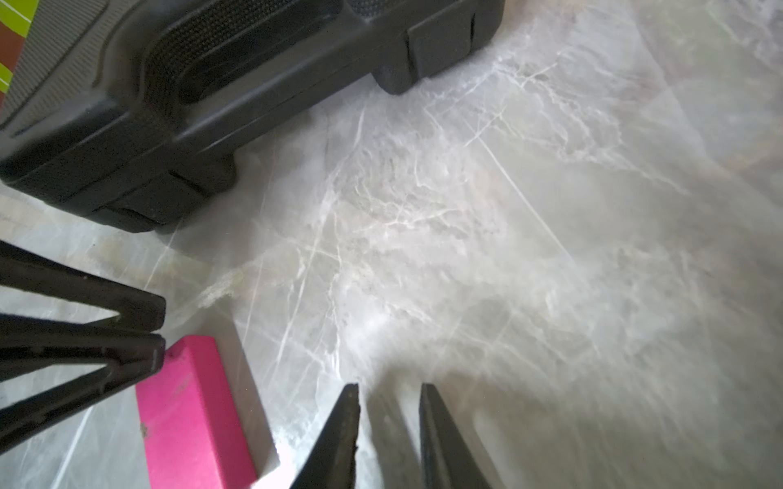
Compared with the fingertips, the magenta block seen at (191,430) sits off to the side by 0.074 m left.
